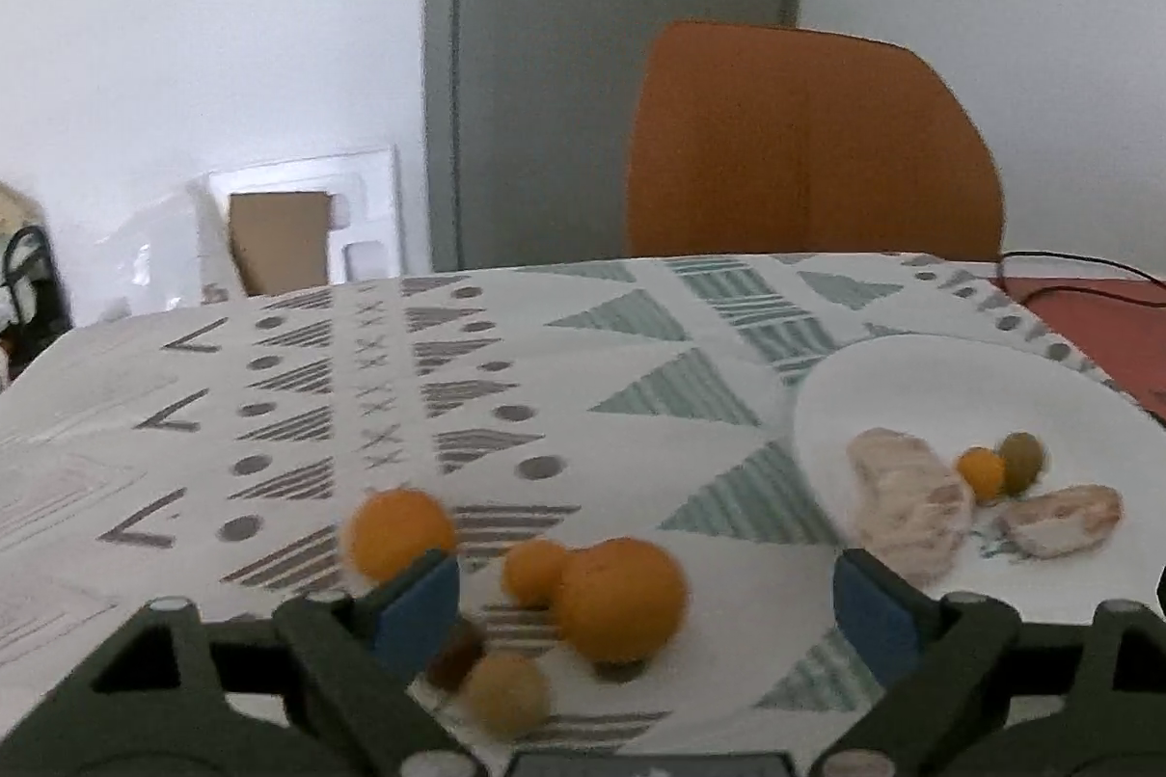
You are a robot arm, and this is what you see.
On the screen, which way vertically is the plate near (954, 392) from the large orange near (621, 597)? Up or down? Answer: up
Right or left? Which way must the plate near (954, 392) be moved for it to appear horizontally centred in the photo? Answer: left
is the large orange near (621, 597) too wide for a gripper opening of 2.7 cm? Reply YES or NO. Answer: YES
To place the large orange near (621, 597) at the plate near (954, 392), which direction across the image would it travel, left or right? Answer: right
